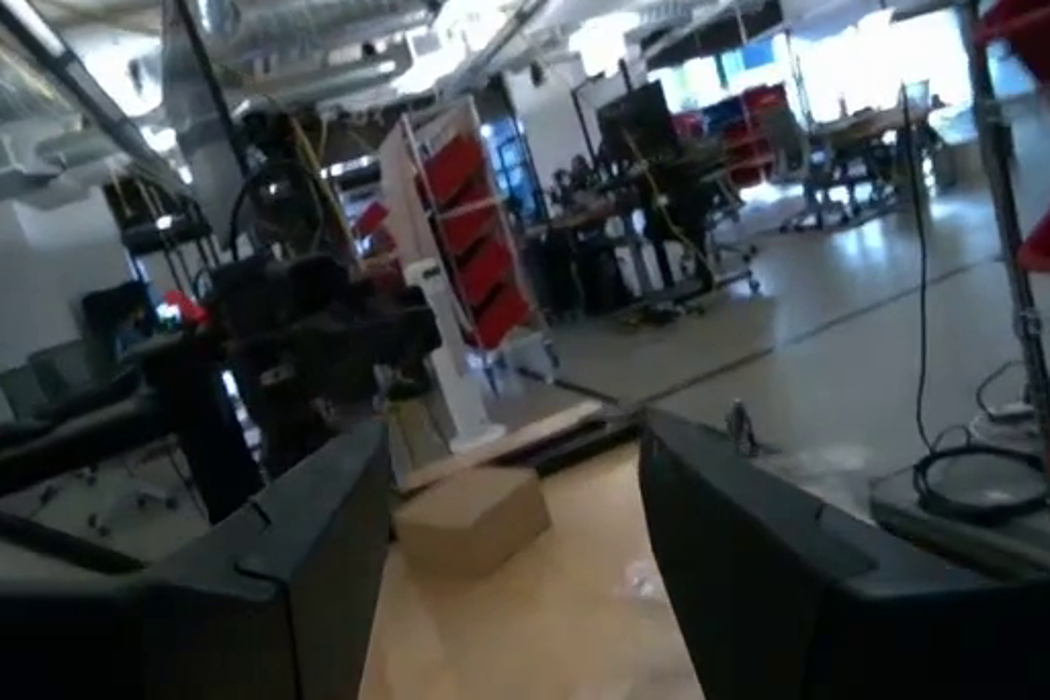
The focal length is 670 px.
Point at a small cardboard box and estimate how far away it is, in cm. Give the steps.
Position in the image: (475, 516)
Endpoints: (407, 556), (539, 490)
Size in the image = √((539 - 407)² + (556 - 490)²) = 148 px
True size ≈ 13.9 cm
Depth = focal length · true size / size in the image = 670 · 13.9 / 148 = 62.9 cm
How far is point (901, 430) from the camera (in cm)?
201.0
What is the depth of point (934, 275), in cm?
336.1
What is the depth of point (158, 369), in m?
1.037
